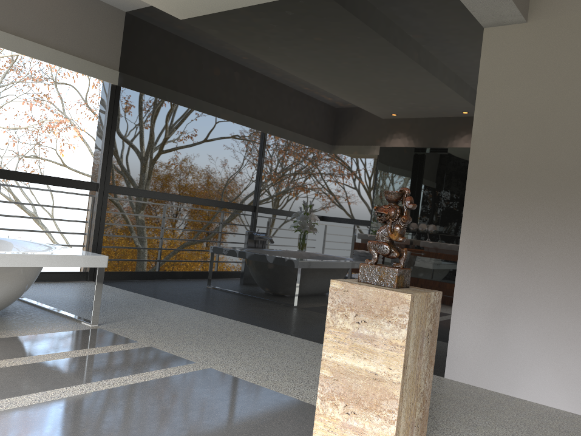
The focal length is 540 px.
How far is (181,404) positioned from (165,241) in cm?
294

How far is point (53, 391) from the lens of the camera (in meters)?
2.46

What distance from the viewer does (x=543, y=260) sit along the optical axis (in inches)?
127

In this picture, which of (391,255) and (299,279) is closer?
(391,255)

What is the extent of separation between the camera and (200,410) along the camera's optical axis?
2.44 m

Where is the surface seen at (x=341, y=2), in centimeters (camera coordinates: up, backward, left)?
(170, -424, -40)

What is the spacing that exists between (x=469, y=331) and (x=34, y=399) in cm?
253

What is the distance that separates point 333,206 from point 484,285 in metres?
1.26

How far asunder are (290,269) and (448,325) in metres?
1.34

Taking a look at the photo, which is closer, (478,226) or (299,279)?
(478,226)

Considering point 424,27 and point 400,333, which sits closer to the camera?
point 400,333

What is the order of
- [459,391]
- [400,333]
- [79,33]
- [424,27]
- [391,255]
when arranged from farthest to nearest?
[79,33] > [424,27] > [459,391] > [391,255] > [400,333]

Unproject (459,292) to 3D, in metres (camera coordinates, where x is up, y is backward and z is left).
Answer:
(-0.49, -3.52, -1.10)

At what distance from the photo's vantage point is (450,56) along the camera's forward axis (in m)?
3.68

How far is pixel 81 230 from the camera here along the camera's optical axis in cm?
779

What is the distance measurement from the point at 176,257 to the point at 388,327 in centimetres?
358

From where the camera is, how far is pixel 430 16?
3.79 metres

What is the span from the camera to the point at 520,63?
3.40 meters

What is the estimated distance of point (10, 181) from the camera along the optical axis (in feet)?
21.8

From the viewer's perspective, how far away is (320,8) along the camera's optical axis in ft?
14.3

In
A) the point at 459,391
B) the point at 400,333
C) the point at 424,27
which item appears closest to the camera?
the point at 400,333

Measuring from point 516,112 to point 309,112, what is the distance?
62.9 inches

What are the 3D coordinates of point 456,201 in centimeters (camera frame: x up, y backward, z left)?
(11, -357, -110)
